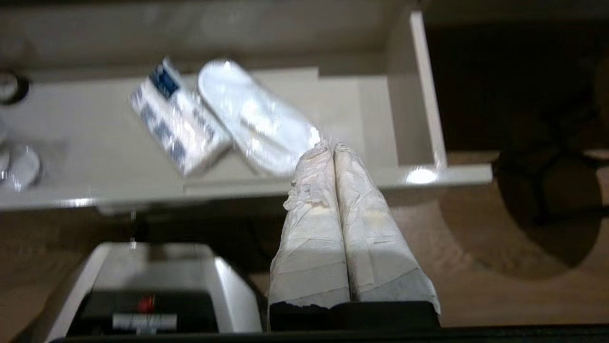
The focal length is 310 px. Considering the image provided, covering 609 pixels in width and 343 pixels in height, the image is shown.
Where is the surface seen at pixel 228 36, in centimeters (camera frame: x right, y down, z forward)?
(-14.0, -24.2, 54.0)

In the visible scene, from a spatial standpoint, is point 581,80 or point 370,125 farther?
point 581,80

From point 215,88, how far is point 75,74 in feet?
0.944

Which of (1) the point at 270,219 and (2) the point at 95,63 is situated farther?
(1) the point at 270,219

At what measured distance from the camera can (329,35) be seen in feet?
1.793

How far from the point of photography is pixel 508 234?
90.8 cm

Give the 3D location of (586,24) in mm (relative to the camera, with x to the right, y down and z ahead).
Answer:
(964, -515, 1050)

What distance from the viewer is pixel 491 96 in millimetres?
990

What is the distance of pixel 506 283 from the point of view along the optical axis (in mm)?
883

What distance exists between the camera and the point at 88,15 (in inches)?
19.27

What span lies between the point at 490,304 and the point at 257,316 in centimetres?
67.8

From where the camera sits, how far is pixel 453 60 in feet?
3.339

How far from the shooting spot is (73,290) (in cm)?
62.5

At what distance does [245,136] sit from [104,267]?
1.436 ft

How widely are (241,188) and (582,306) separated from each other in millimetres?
1066

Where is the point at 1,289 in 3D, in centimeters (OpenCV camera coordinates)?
(-88.4, 33.4, 87.8)

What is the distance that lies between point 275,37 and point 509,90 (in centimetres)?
84.8

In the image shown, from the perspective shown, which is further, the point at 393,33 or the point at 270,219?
the point at 270,219

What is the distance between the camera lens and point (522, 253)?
901mm

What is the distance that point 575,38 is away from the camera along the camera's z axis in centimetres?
104.1

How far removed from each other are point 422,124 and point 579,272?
879 millimetres
